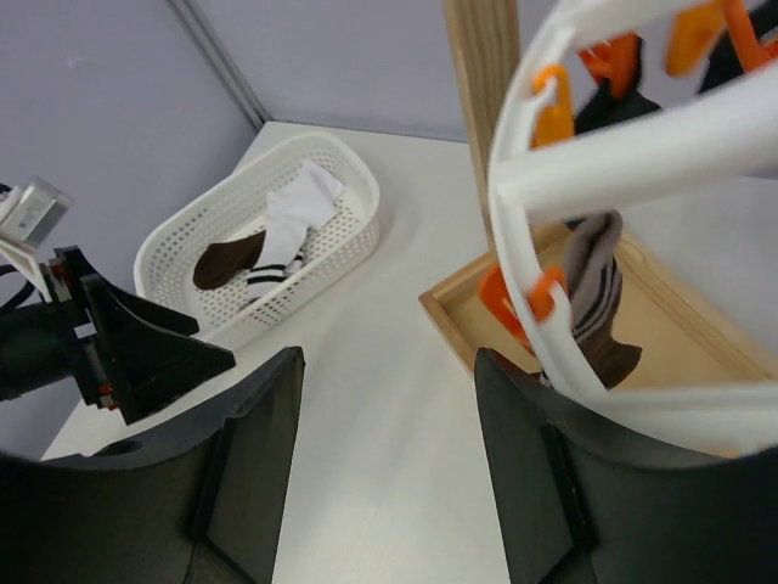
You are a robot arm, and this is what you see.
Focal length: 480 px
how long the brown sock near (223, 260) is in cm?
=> around 13.4cm
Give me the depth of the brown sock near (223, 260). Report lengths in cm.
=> around 73.7cm
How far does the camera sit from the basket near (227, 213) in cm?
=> around 74.7cm
